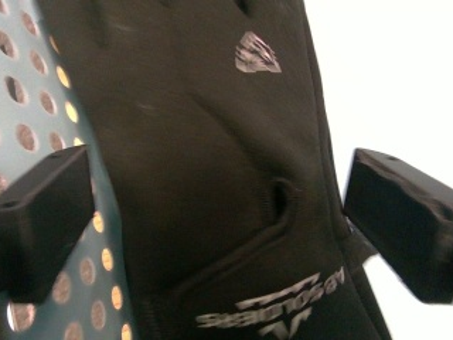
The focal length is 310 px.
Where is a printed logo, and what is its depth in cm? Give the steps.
Location: (255, 55)
Opposite edges: (237, 51), (274, 52)
Apparent size = √((274 − 237)² + (52 − 51)²) = 37 px
Physical size ≈ 1.3 cm
Distance = focal length × physical size / apparent size = 310 × 1.3 / 37 = 10.9 cm
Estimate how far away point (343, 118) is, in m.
0.128
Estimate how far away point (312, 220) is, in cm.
10.3
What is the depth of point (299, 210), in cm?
10.1
